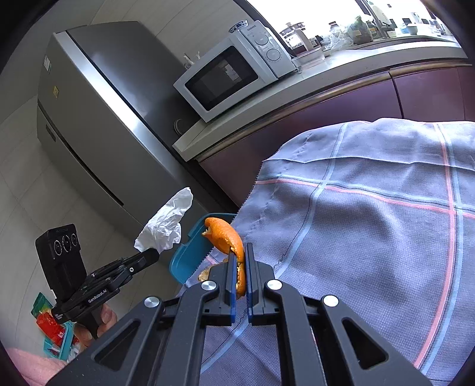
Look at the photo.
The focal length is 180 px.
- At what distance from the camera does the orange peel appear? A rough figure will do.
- 0.12 metres
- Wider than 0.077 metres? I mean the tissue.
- nope
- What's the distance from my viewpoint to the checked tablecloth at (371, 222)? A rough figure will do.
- 0.14 metres
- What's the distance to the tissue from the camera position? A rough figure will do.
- 0.19 metres
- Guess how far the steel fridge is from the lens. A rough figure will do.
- 0.48 metres
